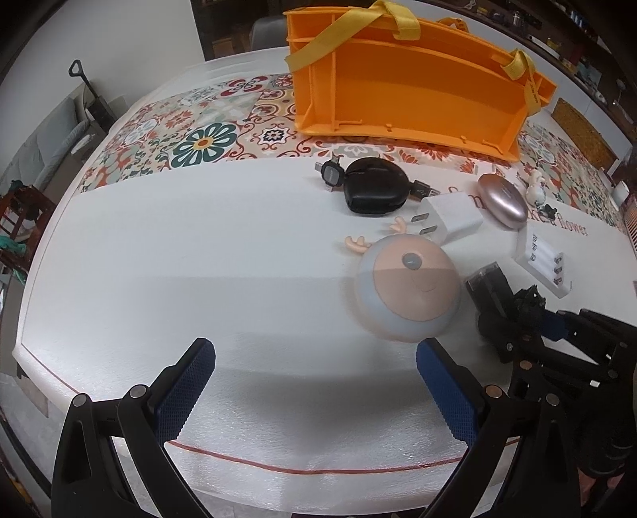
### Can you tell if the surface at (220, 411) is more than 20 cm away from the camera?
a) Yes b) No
b)

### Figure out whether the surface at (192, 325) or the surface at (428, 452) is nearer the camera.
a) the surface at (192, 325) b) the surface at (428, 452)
b)

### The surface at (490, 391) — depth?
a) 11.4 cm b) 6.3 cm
b)

